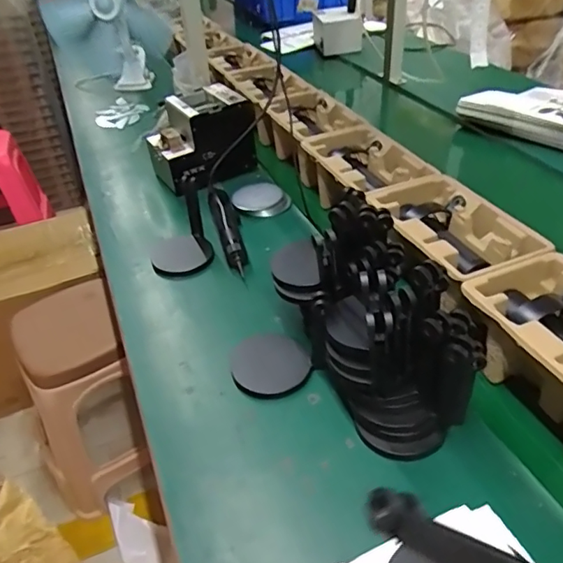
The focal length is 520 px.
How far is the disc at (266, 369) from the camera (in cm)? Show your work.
Endpoints: (229, 364), (312, 364)
True span ≈ 10.5 cm
Apparent span = 312 − 229 = 83 px
Depth = focal length × true span ÷ apparent span = 520 × 10.5 ÷ 83 = 65.8 cm
